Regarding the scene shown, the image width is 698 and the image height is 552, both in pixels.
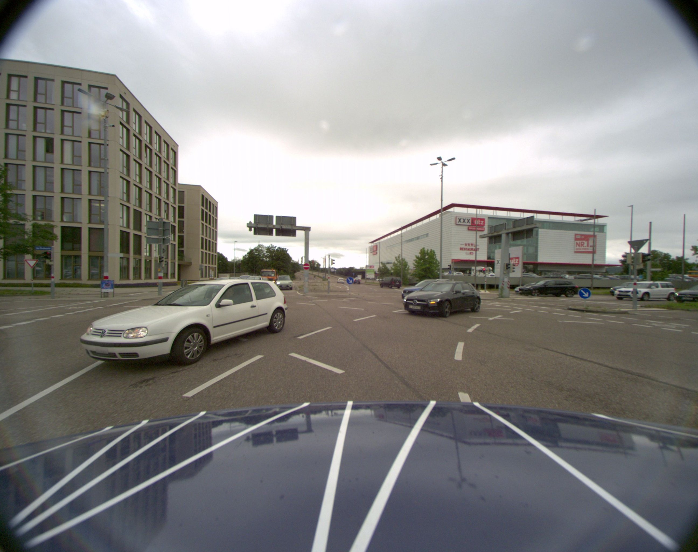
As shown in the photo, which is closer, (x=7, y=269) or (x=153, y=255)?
(x=7, y=269)

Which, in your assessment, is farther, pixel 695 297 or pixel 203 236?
pixel 203 236

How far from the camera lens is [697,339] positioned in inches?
289

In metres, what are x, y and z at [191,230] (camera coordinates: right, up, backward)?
(-38.07, 11.42, -58.61)

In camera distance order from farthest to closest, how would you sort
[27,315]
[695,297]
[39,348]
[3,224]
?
[3,224] → [695,297] → [27,315] → [39,348]

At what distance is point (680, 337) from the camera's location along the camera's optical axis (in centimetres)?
757

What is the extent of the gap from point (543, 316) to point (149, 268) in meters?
49.6

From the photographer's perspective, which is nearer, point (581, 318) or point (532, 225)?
point (581, 318)

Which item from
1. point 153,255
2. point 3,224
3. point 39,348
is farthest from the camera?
point 153,255

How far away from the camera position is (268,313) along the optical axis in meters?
6.17

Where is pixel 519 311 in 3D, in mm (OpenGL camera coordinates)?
(8964, -1738, -13021)

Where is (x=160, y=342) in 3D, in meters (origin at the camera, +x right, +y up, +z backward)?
(-2.95, -0.99, -3.81)

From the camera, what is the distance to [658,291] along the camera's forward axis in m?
19.9

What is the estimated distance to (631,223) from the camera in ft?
139

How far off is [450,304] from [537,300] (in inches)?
617

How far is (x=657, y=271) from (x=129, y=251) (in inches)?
3044

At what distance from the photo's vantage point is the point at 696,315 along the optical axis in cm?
1225

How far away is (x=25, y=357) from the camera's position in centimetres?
498

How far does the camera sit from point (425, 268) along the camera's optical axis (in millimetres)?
50303

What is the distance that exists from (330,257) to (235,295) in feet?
53.9

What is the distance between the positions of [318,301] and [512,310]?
442 inches

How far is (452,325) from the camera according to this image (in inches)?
340

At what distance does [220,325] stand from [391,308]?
9.40 meters
